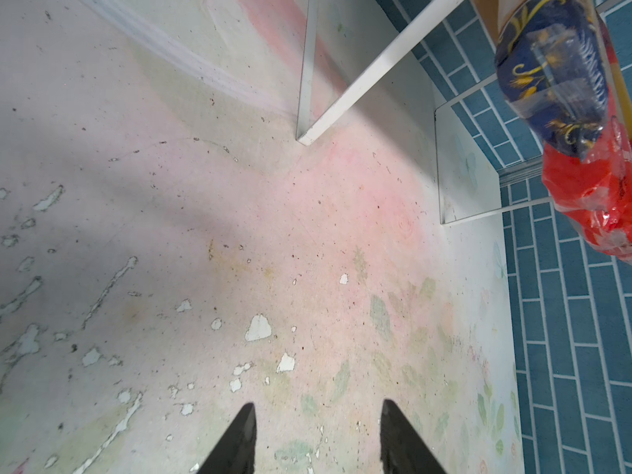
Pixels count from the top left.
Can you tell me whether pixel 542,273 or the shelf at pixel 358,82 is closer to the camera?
the shelf at pixel 358,82
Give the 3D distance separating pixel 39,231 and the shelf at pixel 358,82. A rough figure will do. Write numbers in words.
two hundred three millimetres
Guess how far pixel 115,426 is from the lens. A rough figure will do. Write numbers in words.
one hundred thirty-two millimetres
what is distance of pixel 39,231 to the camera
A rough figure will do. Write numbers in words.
one hundred thirty-two millimetres
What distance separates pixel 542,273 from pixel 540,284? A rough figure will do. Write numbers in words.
twenty-three millimetres
